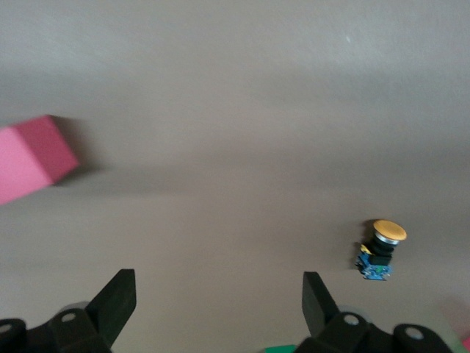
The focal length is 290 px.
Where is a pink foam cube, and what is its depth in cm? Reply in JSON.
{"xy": [37, 157], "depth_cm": 25.5}
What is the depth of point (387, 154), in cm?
34.1
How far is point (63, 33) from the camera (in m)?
0.268
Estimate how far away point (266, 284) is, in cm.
40.4
